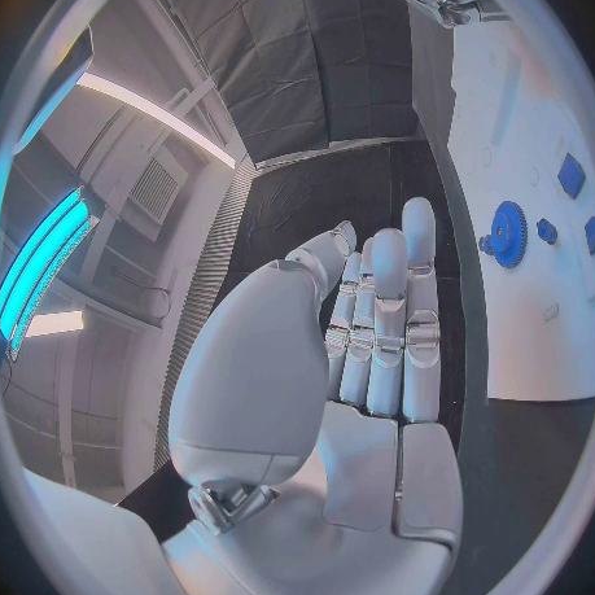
Which object lies further away from the lens, the point at (x=189, y=158) or the point at (x=148, y=266)? point at (x=189, y=158)
Which object lies further away from the lens, the point at (x=156, y=278) or the point at (x=453, y=198)? point at (x=156, y=278)
Which object lies further away from the lens, the point at (x=313, y=153) or the point at (x=162, y=310)? point at (x=162, y=310)
The point at (x=189, y=158) from the point at (x=453, y=198), distance, in feet? No need to be exact. 8
What distance separates the point at (x=167, y=328) from the camera, in feet? No need to be exact. 4
